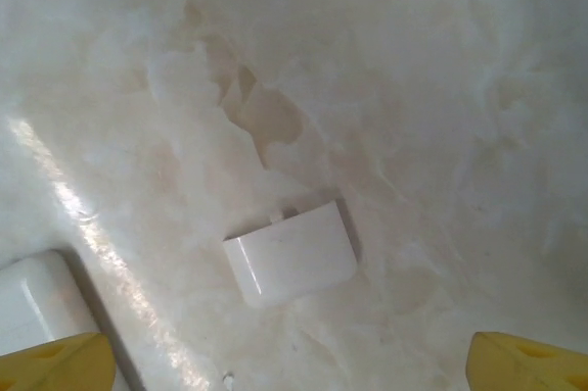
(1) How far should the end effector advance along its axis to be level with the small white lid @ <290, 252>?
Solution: The small white lid @ <290, 252>: 8.8 cm.
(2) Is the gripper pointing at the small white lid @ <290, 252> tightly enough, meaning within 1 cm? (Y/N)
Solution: N.
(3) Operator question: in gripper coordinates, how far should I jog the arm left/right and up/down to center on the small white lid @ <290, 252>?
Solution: Move 0.1 cm right and 2.9 cm down.
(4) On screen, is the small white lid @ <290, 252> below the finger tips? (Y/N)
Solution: N.
